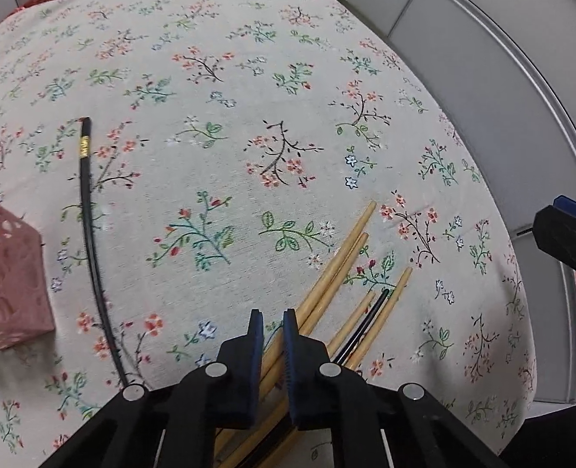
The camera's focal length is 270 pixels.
Pixel column 87, row 120 is how far from the camera? approximately 0.14 metres
Report the depth value at pixel column 354, row 267. approximately 0.15 metres
Give the 3D distance separating pixel column 210, row 180 and pixel column 258, row 239. approximately 0.05 metres
Pixel column 163, row 329 vs pixel column 258, row 239: is the first one farther from the camera? Yes or no? no
how far is it pixel column 87, row 120 to pixel column 223, row 131 approximately 0.11 metres
